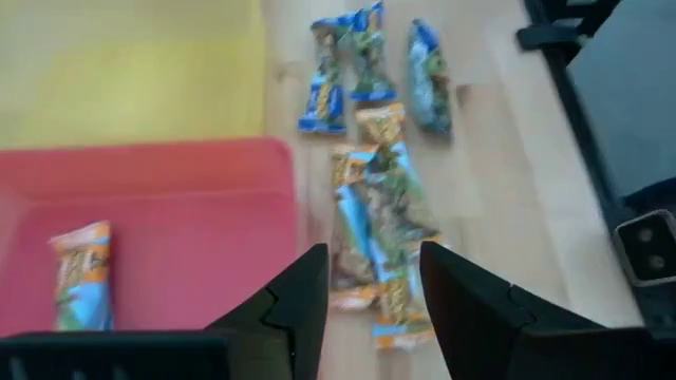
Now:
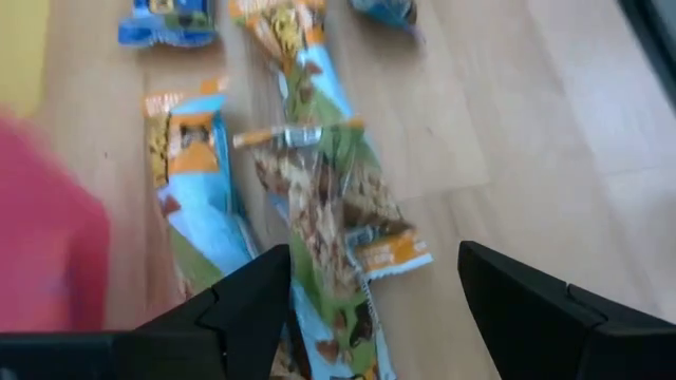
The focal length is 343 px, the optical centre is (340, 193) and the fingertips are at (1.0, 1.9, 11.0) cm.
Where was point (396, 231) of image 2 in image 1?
[431, 234]
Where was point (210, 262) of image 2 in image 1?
[349, 227]
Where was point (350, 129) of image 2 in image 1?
[412, 181]
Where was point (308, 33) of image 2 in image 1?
[395, 134]
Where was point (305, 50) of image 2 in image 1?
[396, 143]
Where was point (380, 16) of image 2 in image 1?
[432, 127]
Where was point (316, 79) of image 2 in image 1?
[399, 158]
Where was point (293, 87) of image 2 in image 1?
[386, 159]
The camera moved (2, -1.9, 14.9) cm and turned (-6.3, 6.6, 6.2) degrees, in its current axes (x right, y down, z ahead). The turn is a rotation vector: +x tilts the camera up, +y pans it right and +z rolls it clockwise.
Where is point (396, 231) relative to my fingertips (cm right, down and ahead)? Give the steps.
Match in image 1: (431, 234)
Lens distortion: small
Corrected for the turn = (431, 234) rotated by (6.3, -6.6, -6.2) degrees = (391, 188)
Shift in y = 188 - 231 = -43 px
Pixels from centre = 188 - 193 = -5 px
Depth = (focal length × move down - pixels from centre × move ahead) / shift = (343 × (-1.9) - (-5) × 14.9) / (-43) = (-651.7 - (-74.5)) / (-43) = -577.2 / (-43) = 13.4 cm
Right of the camera = (x - centre x) × depth / focal length = (396 - 340) × 13.4 / 343 = 2.2 cm
Down from the camera = (y - centre y) × depth / focal length = (231 - 193) × 13.4 / 343 = 1.5 cm
From the fingertips = (right, down, depth) - fingertips = (2.2, 1.5, 13.4) - (1.0, 1.9, 11.0) = (1.2, -0.4, 2.4) cm
Between the fingers? no
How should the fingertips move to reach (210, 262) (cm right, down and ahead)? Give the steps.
Match in image 1: (349, 227)
Lens distortion: small
Corrected for the turn = (349, 227) rotated by (6.3, -6.6, -6.2) degrees = (311, 190)
Shift in x = 311 - 210 = 101 px
Pixels from centre = 311 - 340 = -29 px
Depth = (focal length × move right - pixels from centre × move ahead) / shift = (343 × 2 - (-29) × 14.9) / 101 = (686 - (-432.1)) / 101 = 1118.1 / 101 = 11.1 cm
Right of the camera = (x - centre x) × depth / focal length = (210 - 340) × 11.1 / 343 = -4.2 cm
Down from the camera = (y - centre y) × depth / focal length = (262 - 193) × 11.1 / 343 = 2.2 cm
From the fingertips = (right, down, depth) - fingertips = (-4.2, 2.2, 11.1) - (1.0, 1.9, 11.0) = (-5.2, 0.3, 0.1) cm
Between the fingers? no
